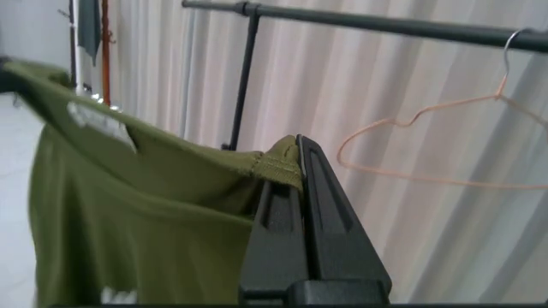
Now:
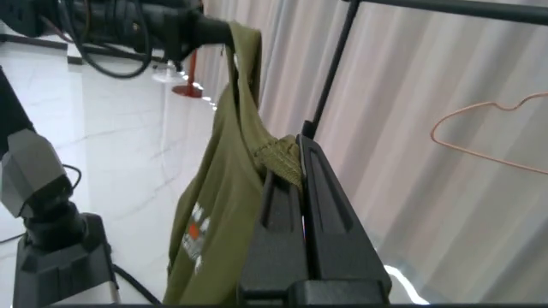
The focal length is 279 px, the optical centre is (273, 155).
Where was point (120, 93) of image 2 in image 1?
[15, 127]
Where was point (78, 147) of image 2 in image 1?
out of view
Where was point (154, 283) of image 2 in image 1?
out of view
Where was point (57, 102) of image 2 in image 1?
out of view
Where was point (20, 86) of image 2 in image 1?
out of view
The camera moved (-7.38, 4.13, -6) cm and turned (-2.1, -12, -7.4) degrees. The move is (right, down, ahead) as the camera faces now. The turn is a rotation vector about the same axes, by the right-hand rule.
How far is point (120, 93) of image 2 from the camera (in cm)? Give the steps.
Match in image 1: (15, 127)
Lens distortion: small
With the camera's turn undone = (15, 127) rotated by (2.1, 12, 7.4) degrees = (111, 96)
Parallax in x = 111 - 120 = -9 px, too small to triangulate
Estimated depth ≈ 275.7 cm
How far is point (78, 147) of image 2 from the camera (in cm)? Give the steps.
Match in image 1: out of view, so can't triangulate
Estimated depth ≈ 184.3 cm
